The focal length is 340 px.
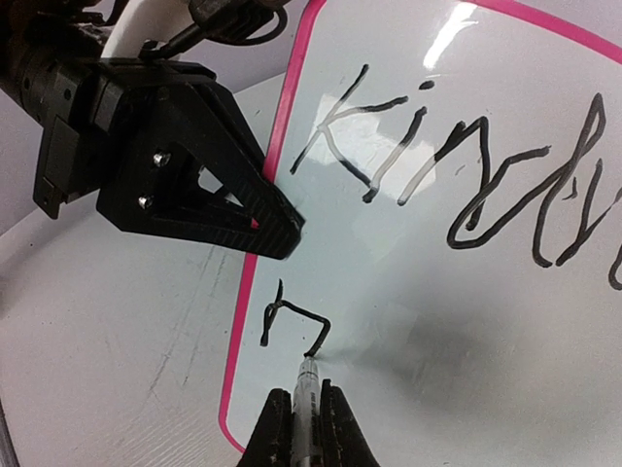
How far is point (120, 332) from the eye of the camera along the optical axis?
0.286 meters

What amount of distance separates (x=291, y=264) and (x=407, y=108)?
7.8cm

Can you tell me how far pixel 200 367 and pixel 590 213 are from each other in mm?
286

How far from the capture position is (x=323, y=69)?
0.115m

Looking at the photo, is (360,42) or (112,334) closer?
(360,42)

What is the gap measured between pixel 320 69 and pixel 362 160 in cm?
3.8

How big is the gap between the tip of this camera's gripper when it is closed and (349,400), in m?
0.063

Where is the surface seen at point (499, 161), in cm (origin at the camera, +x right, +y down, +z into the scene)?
(6.5, -2.4, 9.7)

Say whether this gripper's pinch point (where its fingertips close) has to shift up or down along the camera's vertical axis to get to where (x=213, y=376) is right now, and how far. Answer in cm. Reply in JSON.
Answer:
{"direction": "down", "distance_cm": 6.9}

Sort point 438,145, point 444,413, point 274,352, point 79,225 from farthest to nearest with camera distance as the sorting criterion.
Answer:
point 79,225 > point 274,352 > point 444,413 > point 438,145

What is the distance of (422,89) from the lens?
0.336ft

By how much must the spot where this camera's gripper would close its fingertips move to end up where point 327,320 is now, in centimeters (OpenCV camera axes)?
(0.8, -1.4, 4.7)

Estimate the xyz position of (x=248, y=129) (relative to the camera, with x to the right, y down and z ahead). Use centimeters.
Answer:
(-2.5, -4.8, 14.7)

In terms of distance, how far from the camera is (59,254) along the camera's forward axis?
1.148 feet

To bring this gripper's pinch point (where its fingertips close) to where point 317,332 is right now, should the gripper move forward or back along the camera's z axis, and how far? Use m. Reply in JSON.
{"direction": "forward", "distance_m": 0.051}

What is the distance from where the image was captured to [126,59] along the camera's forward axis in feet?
0.365

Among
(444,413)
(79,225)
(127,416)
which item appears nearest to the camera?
(444,413)

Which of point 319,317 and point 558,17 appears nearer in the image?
point 558,17

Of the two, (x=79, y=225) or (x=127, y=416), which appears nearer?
(x=127, y=416)

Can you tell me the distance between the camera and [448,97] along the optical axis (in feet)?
0.326

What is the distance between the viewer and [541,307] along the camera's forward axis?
0.326 feet

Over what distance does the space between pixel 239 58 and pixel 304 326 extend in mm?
538

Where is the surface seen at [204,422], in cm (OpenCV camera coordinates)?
(-8.0, 15.3, 23.5)

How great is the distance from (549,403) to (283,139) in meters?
0.159

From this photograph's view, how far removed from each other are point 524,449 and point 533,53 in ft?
0.547

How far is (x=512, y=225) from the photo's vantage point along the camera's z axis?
100 mm

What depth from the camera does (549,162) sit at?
8.9 cm
